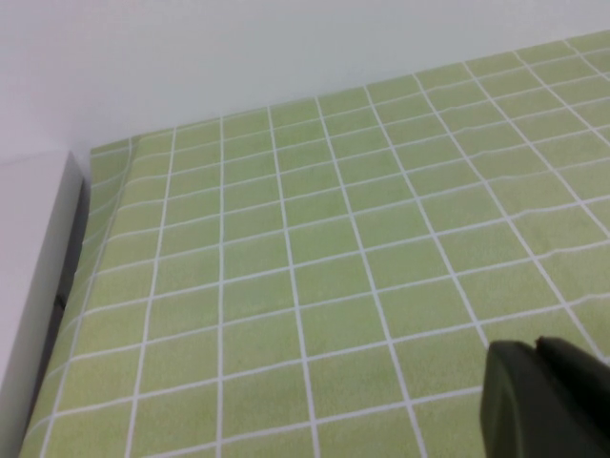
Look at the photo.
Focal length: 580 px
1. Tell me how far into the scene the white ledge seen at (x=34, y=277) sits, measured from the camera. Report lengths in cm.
Roughly 39.8 centimeters
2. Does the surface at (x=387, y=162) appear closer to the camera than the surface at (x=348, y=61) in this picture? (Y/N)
Y
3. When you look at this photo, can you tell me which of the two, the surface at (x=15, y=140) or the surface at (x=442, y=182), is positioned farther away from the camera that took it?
The surface at (x=15, y=140)
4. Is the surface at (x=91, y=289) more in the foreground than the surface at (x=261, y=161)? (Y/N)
Y
